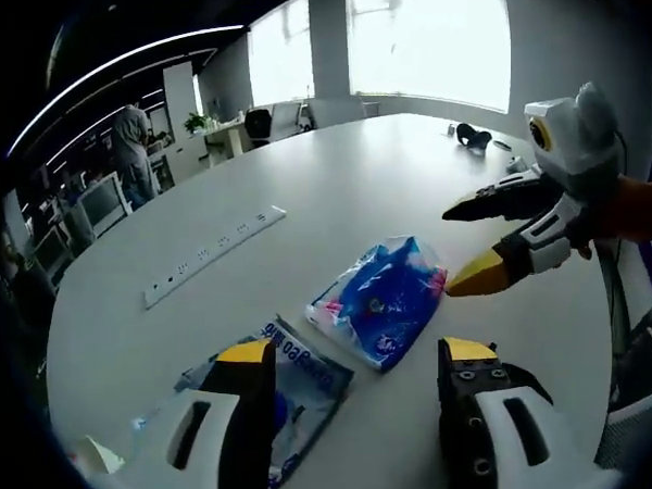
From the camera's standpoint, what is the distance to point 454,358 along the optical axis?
81 millimetres

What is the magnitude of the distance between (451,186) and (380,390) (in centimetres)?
44.1

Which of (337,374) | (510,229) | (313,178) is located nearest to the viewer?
(337,374)

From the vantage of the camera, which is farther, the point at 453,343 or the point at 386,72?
the point at 386,72

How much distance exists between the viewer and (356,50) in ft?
6.183

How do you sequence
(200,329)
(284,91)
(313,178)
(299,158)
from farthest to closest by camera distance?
(284,91), (299,158), (313,178), (200,329)

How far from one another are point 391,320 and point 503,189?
0.167m

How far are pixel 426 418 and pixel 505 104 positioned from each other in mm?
2275

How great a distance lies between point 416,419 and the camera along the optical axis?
0.440 ft

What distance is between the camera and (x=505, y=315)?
7.39 inches

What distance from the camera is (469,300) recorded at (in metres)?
0.215

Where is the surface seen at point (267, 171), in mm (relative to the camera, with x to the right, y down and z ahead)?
(-169, -208, 620)

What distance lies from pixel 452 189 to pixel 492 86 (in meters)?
1.885

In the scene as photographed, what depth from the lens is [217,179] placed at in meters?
0.641

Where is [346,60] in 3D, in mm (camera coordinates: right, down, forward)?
(169, -2132, 2028)

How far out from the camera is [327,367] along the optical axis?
167mm

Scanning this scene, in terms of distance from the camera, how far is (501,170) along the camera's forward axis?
51.6cm

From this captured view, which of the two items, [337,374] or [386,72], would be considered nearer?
[337,374]

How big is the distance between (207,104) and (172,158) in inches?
133.86

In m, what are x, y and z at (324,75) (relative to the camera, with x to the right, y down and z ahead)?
(-0.079, -2.156, 2.366)

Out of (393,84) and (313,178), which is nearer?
(313,178)

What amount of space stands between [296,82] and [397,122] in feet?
8.091

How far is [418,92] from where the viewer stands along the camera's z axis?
1.780 metres
